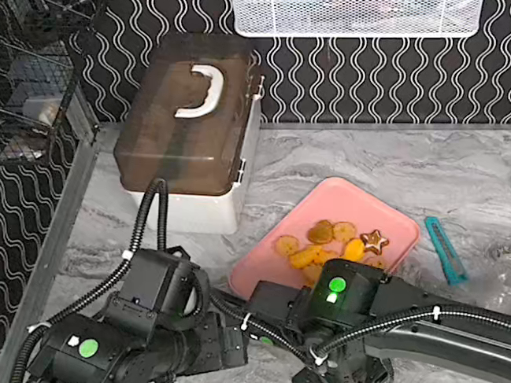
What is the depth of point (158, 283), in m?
0.55
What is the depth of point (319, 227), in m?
1.05
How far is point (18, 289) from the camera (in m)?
1.03
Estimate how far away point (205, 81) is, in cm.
100.1
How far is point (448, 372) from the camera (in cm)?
49.9
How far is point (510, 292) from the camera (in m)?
0.90
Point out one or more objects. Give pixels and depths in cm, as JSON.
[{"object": "brown lid storage box", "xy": [191, 117], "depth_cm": 96.3}]
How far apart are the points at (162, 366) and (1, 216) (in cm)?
54.8
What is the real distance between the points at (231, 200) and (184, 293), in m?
0.39
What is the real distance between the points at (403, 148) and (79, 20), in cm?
63.5
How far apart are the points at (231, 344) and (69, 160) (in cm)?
73.3
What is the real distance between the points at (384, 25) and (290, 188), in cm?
36.5
